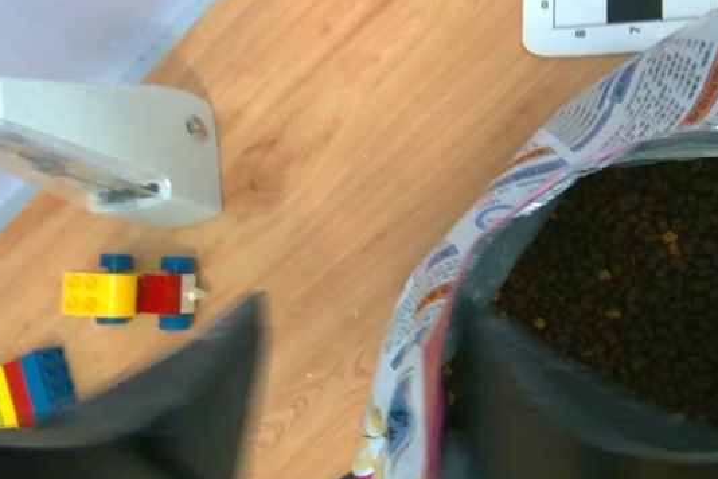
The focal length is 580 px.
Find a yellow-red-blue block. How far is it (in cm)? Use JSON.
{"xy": [100, 293], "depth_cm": 43.4}
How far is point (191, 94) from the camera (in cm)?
48.9
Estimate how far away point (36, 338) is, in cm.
55.3
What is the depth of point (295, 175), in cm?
48.5
